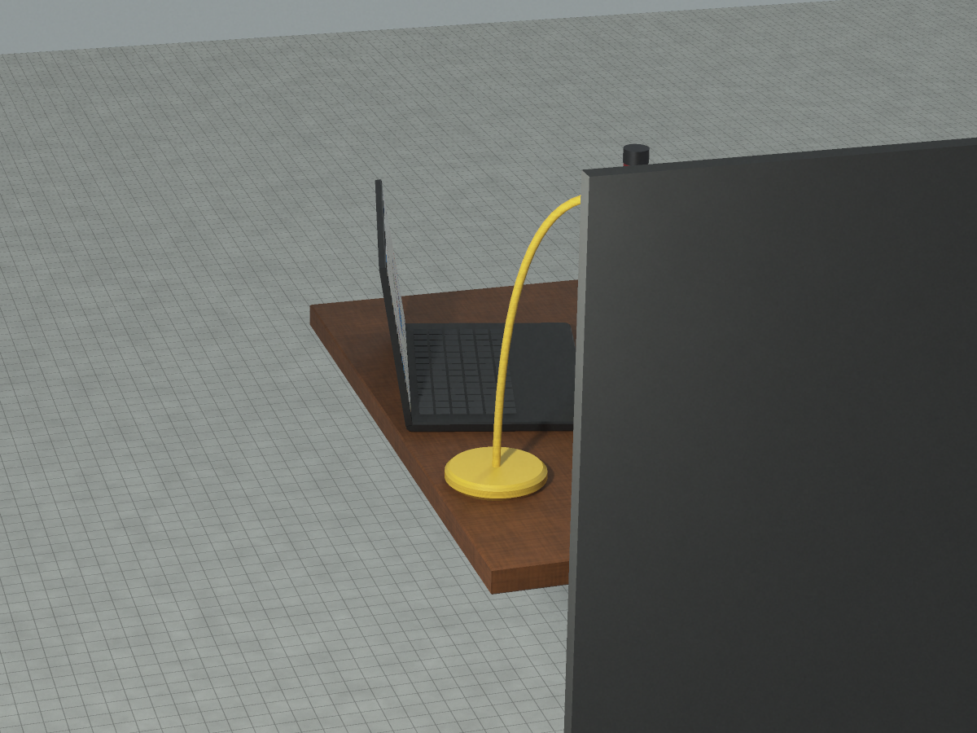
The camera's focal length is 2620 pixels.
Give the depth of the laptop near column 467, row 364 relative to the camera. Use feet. about 10.3 ft
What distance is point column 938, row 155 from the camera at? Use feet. about 7.6 ft
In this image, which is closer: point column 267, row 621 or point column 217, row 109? point column 267, row 621
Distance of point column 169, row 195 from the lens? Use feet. about 19.9 ft
